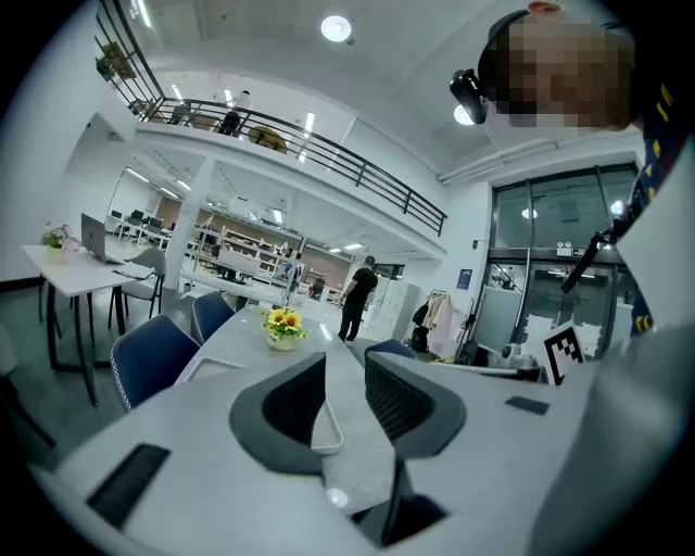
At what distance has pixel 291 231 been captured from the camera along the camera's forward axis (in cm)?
276.5

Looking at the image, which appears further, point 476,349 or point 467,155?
point 467,155

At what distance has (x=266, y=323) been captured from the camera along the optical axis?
2.280 feet

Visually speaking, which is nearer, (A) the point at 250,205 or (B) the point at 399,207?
(A) the point at 250,205

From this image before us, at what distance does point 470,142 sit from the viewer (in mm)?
2790

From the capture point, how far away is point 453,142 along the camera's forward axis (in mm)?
3054

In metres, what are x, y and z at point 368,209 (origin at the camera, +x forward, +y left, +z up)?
(3.041, -0.428, 1.262)

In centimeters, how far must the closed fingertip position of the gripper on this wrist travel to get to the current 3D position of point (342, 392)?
53.6

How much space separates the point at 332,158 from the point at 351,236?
2.244 m

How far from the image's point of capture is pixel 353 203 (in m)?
2.915

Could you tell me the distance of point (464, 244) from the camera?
333.1cm

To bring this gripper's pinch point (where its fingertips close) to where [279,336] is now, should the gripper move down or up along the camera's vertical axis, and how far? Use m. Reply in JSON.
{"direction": "down", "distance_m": 0.199}

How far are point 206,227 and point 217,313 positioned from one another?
2.484 metres

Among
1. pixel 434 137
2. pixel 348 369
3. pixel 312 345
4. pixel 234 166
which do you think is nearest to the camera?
pixel 348 369

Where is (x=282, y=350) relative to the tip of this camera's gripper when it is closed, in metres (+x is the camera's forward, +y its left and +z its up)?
(0.549, 0.287, -0.281)

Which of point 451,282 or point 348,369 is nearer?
point 348,369

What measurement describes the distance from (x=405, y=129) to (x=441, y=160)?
134.0cm

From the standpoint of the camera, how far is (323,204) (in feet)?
10.531

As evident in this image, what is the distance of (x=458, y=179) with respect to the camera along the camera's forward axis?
353.0 cm

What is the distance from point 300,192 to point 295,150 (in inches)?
37.10

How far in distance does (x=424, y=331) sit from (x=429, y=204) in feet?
10.129

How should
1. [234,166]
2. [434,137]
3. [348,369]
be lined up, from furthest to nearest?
1. [434,137]
2. [234,166]
3. [348,369]

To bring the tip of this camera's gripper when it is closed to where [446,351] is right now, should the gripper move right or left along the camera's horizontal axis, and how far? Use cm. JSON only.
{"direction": "right", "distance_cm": 197.9}

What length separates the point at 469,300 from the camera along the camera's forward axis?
2.767 m

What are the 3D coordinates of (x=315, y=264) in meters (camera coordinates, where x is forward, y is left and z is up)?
(5.723, 1.094, 0.345)

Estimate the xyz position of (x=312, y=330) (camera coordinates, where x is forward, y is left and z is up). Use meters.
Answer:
(1.020, 0.222, -0.366)

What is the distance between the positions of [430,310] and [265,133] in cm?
481.3
